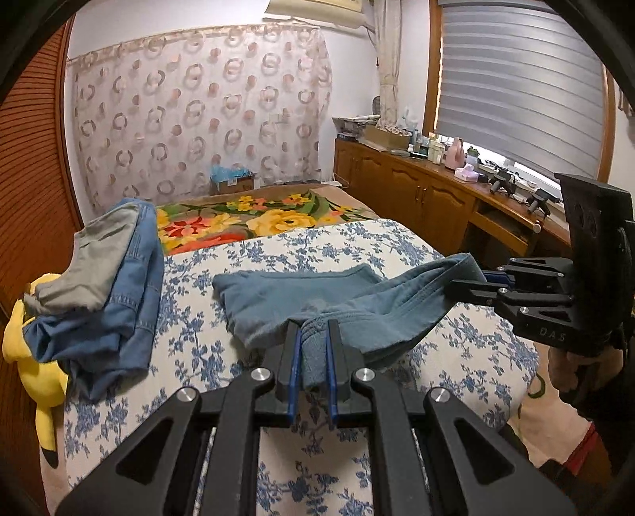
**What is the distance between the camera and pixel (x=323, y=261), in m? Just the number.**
0.417

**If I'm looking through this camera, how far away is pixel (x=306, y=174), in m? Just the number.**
2.167

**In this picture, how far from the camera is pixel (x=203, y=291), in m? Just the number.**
0.337

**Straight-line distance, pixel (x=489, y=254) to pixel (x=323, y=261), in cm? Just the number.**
146.1

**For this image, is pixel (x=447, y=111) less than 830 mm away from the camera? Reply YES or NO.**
NO

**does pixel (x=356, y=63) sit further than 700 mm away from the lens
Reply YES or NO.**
YES

